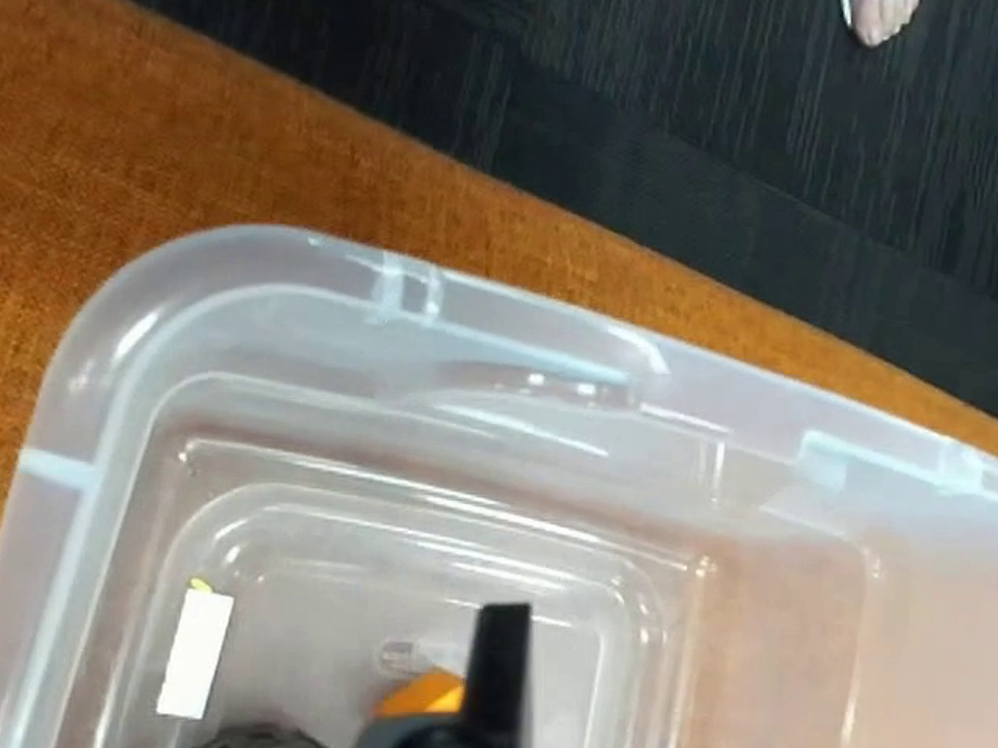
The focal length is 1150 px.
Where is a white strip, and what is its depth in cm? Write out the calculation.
Position in the image: (197, 658)
Edges: (178, 717), (211, 591)
Size in the image = sqrt((211 - 178)^2 + (717 - 591)^2) = 130 px
Physical size ≈ 3.8 cm
Distance from the camera = focal length * physical size / size in the image = 1150 * 3.8 / 130 = 33.6 cm
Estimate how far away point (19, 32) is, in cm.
32.0
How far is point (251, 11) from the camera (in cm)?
89.6
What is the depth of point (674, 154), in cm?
109.1
